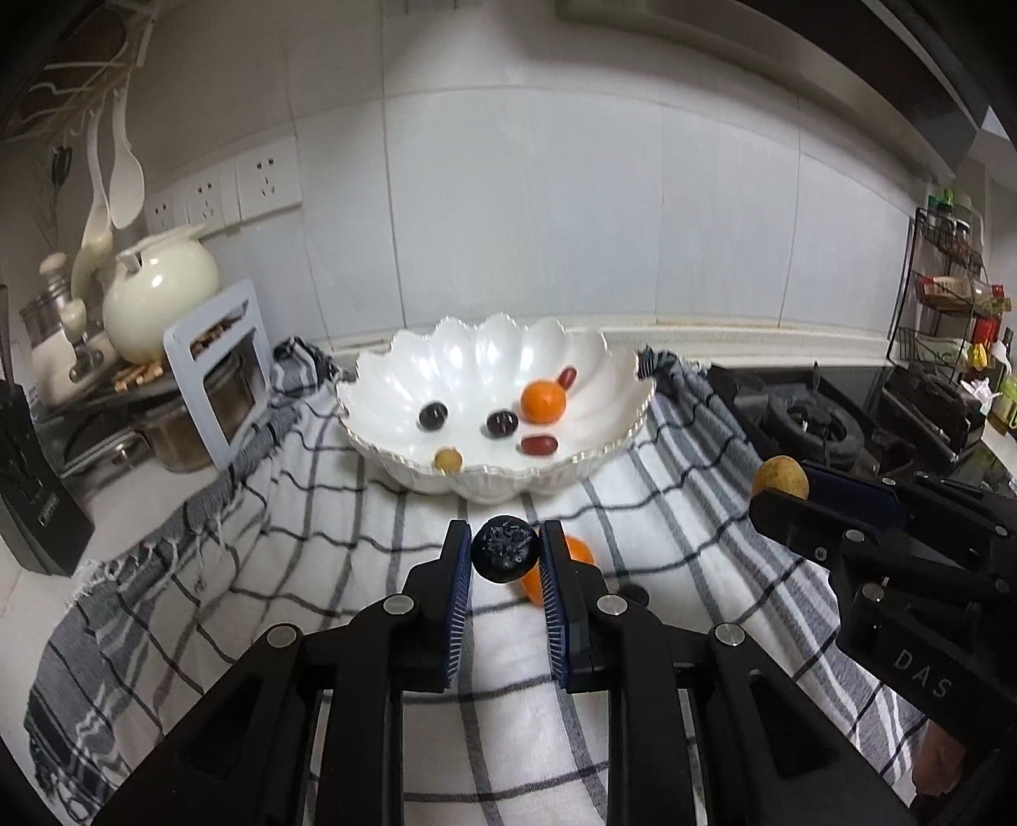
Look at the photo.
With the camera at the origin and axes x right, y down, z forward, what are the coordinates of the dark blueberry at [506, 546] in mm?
(1, 35, 117)
